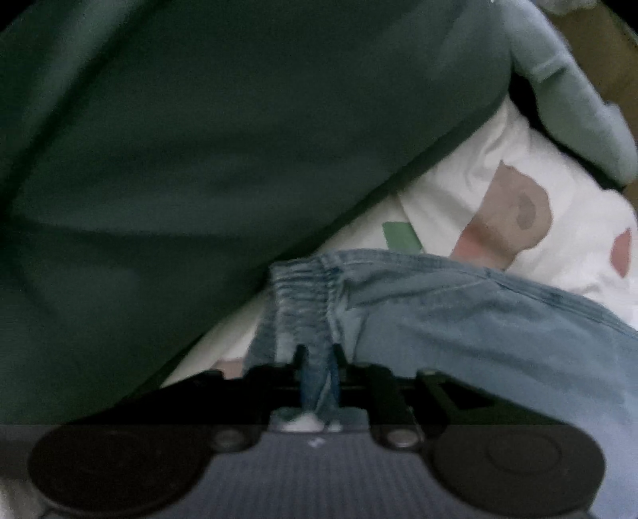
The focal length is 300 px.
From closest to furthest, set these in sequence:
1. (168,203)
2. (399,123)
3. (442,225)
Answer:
(168,203), (399,123), (442,225)

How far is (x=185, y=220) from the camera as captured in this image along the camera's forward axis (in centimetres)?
14.8

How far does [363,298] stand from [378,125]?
12.2 centimetres

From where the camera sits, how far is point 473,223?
229 mm

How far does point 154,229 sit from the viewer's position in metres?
0.139

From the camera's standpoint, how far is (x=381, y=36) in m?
0.129

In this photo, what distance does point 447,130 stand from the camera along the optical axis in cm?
20.9

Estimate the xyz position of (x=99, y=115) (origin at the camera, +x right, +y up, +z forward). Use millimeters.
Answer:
(-94, 68, 87)

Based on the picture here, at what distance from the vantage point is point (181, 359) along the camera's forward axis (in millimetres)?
228

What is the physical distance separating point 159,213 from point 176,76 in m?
0.072

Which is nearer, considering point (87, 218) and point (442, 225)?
point (87, 218)

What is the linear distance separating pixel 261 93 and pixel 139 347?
180mm

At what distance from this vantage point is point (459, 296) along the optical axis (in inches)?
7.99

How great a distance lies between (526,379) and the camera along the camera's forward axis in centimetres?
17.7

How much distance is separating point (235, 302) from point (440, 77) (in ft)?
0.764

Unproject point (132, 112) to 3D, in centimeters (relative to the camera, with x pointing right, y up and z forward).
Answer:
(-8.2, 7.1, 9.6)

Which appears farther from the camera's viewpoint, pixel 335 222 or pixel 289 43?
pixel 335 222

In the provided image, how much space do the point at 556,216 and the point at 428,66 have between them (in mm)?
185

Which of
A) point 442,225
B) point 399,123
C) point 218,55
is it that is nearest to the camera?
point 218,55

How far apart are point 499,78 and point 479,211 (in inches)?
5.39

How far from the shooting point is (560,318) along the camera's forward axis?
0.634 ft

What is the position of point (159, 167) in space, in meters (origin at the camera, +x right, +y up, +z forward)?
(-0.078, 0.052, 0.123)

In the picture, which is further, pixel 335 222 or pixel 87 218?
pixel 335 222
